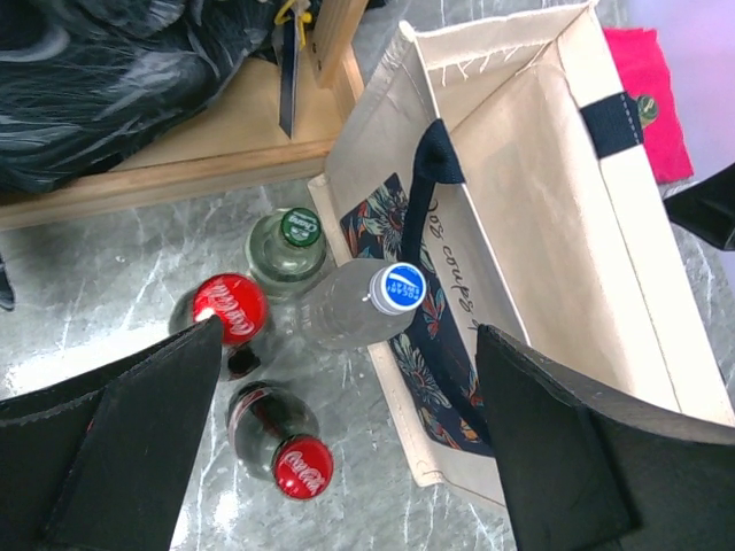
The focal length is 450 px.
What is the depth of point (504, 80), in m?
0.347
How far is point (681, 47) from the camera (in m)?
0.674
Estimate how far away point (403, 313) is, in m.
0.283
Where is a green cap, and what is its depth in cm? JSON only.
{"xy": [301, 226], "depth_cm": 29.7}
